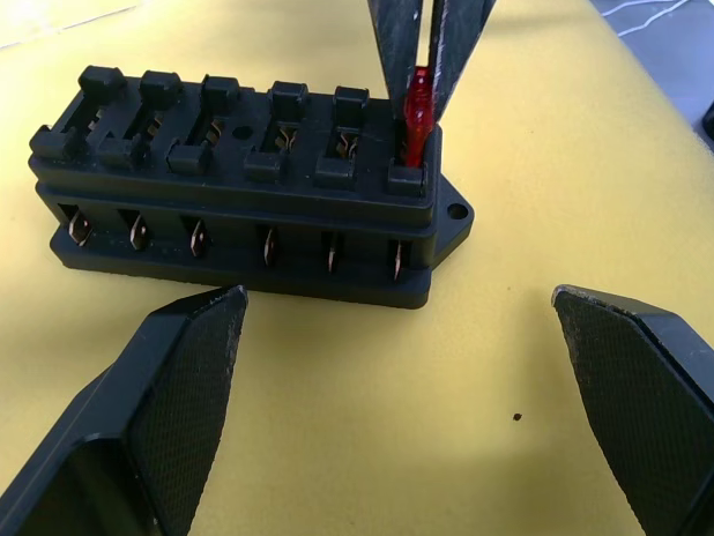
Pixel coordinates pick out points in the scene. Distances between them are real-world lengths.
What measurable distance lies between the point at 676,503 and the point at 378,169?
75mm

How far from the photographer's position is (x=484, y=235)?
12.1 cm

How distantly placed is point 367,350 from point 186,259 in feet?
0.157

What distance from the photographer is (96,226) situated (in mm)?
109

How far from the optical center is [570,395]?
0.098m

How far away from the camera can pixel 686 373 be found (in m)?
0.062

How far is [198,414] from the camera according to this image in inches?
2.88

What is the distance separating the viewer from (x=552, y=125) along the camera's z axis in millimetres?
144

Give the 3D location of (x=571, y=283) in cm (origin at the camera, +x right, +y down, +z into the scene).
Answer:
(5.3, 0.4, 11.2)

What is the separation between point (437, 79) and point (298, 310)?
0.194 feet

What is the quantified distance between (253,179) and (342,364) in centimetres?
4.4

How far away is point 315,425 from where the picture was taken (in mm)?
94

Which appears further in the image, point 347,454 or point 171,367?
point 347,454

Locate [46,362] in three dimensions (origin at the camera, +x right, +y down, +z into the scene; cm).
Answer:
(-7.0, 2.1, 10.1)

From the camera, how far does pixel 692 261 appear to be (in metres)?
0.115

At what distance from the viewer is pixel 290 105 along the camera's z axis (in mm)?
103

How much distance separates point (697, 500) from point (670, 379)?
16 millimetres

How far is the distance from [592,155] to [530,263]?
4.8 cm

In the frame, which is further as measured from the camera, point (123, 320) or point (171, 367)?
point (123, 320)

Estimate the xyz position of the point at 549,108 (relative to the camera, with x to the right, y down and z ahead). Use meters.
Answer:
(0.064, -0.053, 0.149)
